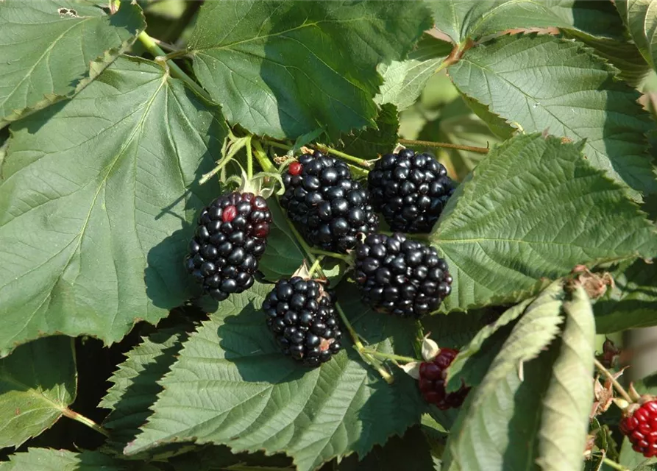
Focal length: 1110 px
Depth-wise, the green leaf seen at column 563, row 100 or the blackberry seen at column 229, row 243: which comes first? the blackberry
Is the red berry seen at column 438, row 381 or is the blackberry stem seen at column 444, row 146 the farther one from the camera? the blackberry stem
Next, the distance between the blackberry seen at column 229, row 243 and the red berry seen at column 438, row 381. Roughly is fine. roughly 6 centimetres
